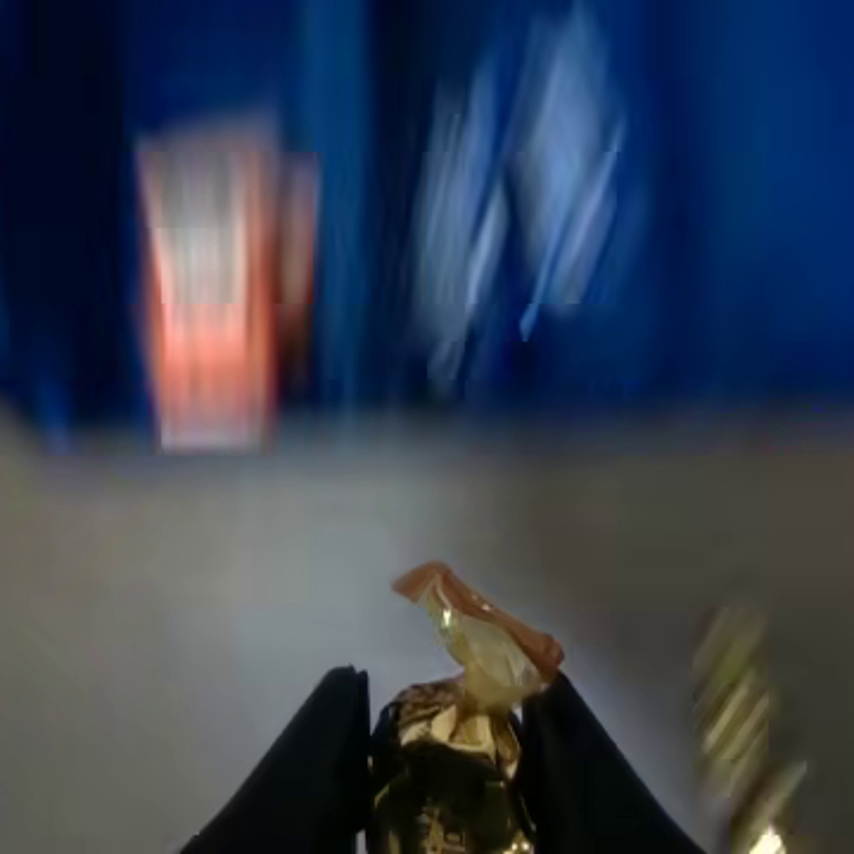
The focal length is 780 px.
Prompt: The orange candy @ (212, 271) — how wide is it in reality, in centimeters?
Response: 4 cm.

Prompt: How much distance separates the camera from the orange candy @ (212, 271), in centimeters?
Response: 21 cm.

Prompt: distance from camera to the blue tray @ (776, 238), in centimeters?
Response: 23 cm.

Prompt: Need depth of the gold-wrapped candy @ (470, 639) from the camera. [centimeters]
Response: 9 cm.

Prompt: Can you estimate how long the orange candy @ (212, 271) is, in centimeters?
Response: 10 cm.

